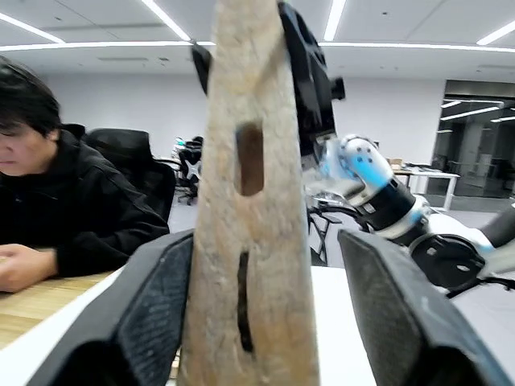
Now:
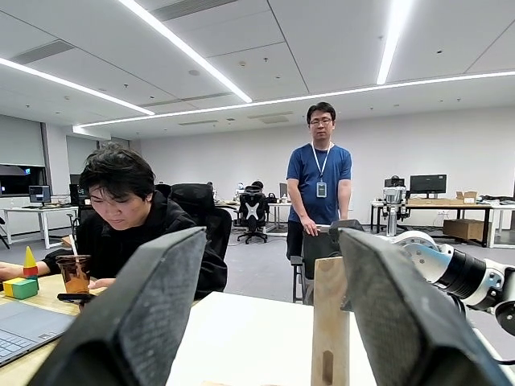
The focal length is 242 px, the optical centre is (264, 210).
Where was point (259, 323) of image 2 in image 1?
hidden
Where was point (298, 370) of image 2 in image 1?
hidden
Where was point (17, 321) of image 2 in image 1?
out of view
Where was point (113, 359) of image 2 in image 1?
on the gripper
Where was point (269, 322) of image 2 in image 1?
hidden
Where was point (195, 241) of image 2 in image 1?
on the gripper
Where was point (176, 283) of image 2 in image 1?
on the gripper
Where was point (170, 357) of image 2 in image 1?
on the gripper
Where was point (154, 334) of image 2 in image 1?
on the gripper
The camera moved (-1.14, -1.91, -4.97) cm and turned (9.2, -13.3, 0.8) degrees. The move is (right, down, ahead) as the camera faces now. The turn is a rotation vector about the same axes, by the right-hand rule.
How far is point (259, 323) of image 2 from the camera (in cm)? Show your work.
Match in image 1: hidden, so can't triangulate
Depth: about 58.1 cm
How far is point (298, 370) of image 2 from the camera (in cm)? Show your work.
Match in image 1: hidden, so can't triangulate
Depth: about 43.8 cm
